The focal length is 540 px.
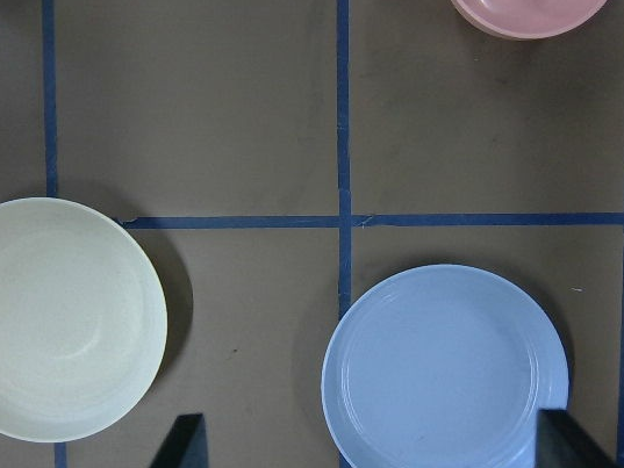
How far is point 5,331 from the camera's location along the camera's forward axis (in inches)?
18.32

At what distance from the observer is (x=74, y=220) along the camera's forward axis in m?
0.444

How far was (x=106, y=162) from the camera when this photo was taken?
462 millimetres

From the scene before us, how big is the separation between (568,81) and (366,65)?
16.9 cm

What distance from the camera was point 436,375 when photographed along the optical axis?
1.506 feet

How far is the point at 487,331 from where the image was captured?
0.454 m

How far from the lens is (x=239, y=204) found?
459 mm

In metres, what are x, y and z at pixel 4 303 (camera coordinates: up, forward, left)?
(-0.059, 0.464, 0.260)

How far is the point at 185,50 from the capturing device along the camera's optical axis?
17.83 inches

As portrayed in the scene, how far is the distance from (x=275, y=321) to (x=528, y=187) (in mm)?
241

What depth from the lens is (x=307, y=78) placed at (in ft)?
1.477

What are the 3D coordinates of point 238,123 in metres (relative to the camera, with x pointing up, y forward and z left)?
(0.093, 0.455, 0.061)

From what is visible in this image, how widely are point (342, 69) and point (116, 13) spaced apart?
0.636 ft

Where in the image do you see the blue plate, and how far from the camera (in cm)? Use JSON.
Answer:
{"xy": [446, 382], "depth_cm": 45.9}

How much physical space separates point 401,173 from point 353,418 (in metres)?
0.212
